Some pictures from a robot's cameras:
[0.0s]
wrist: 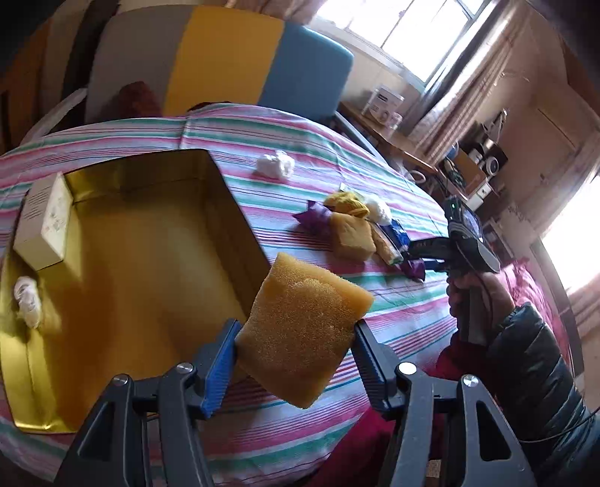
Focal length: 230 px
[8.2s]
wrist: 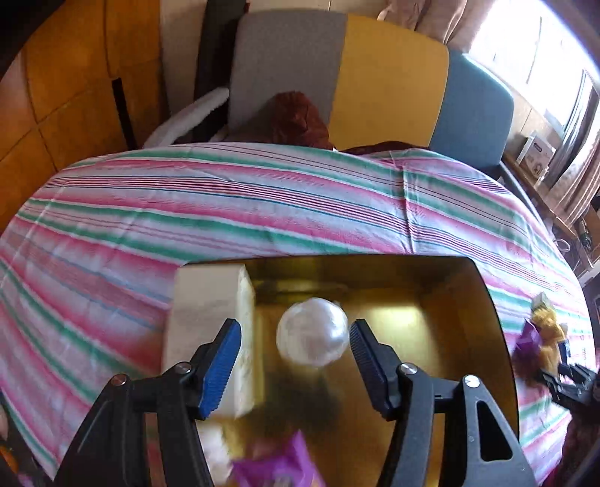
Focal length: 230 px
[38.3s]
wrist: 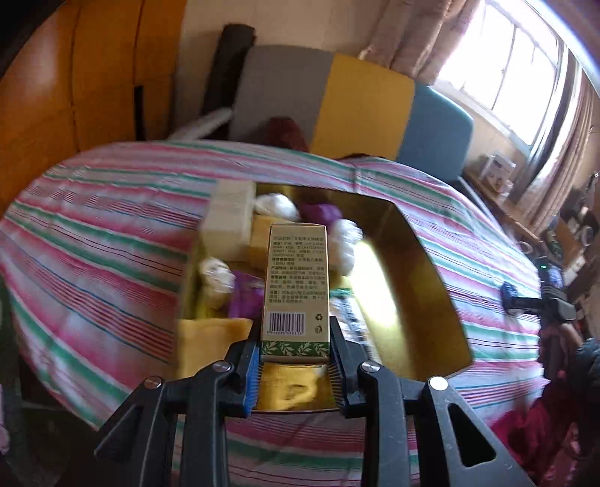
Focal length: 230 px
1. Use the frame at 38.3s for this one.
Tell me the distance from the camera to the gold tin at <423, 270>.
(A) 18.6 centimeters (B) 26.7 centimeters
(B) 26.7 centimeters
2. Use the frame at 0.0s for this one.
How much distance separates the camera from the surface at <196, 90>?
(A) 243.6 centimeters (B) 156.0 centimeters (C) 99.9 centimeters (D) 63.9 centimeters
(D) 63.9 centimeters
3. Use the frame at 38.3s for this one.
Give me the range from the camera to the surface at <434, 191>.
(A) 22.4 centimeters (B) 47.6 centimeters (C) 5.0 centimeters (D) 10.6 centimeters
(B) 47.6 centimeters
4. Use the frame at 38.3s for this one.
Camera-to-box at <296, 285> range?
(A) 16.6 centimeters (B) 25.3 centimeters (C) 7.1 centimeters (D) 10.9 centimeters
(D) 10.9 centimeters
